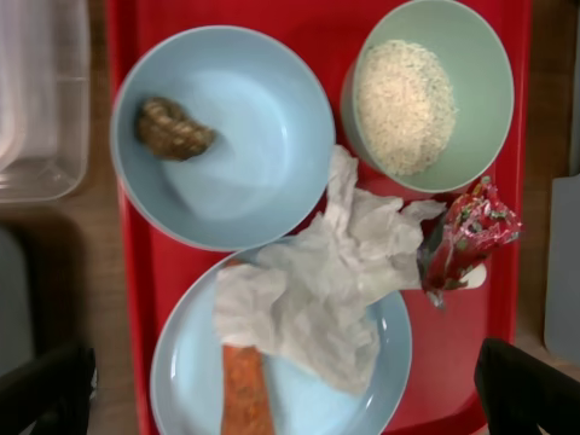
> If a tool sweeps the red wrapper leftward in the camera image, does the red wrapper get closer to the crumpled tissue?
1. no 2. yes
2. yes
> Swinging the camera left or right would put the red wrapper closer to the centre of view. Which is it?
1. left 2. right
2. right
